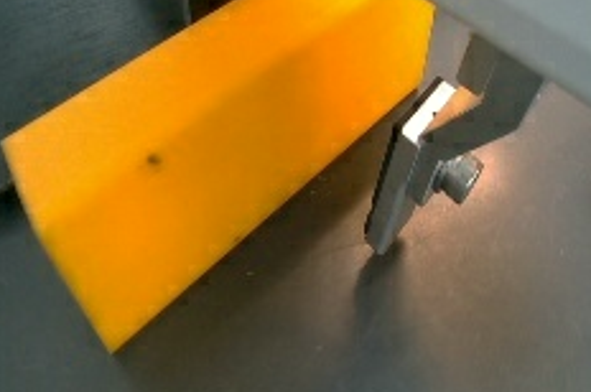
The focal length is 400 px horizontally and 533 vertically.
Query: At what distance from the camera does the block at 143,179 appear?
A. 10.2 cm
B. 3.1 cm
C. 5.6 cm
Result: A. 10.2 cm
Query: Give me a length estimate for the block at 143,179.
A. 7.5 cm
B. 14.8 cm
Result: B. 14.8 cm
